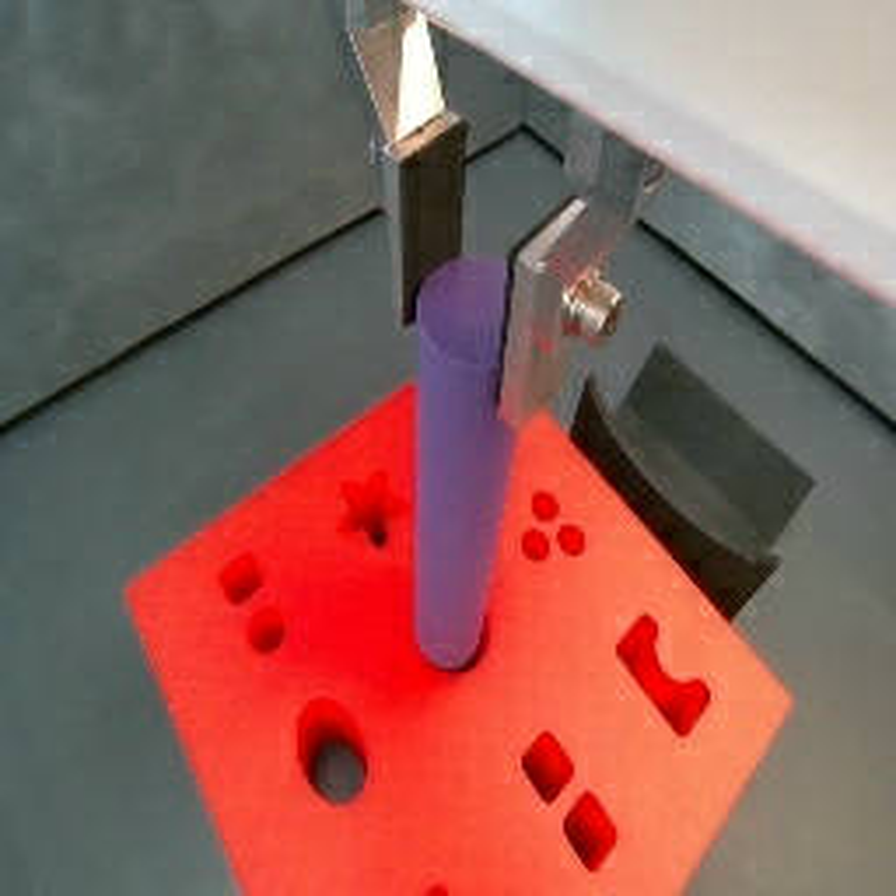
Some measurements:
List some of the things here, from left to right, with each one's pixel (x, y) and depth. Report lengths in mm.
- red board with holes: [610, 722]; 247 mm
- black curved plastic part: [715, 495]; 365 mm

